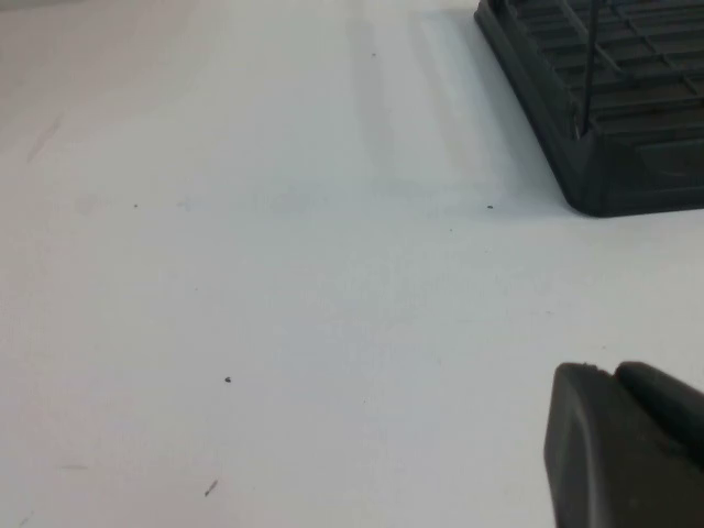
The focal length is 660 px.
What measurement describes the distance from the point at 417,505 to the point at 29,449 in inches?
6.82

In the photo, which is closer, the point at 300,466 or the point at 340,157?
the point at 300,466

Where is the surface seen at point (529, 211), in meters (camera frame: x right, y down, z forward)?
(0.103, -0.034, 0.375)

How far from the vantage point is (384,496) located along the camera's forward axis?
0.25 m

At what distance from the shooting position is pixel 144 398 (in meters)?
0.31

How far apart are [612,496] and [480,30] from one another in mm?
559

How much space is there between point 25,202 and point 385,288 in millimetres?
268

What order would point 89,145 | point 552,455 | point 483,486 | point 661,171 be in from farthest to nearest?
point 89,145
point 661,171
point 483,486
point 552,455

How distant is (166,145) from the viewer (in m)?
0.49

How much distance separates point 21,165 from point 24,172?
0.01 metres

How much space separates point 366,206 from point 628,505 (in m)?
0.33

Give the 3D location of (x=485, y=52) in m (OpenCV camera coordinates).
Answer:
(0.114, -0.179, 0.545)

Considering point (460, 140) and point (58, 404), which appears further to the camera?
point (460, 140)

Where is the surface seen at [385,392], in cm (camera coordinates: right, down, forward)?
(1.8, 5.2, 29.0)

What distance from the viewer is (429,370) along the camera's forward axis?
0.971 feet

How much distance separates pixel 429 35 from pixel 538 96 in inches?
7.44

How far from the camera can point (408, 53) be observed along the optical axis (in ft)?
1.85

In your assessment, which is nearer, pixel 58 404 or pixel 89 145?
pixel 58 404

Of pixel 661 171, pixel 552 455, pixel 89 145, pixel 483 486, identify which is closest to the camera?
pixel 552 455

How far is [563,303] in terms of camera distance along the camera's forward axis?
31.4 centimetres

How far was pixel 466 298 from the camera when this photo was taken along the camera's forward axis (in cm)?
32.7

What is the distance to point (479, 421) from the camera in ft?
0.89

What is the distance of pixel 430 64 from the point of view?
54.0 centimetres
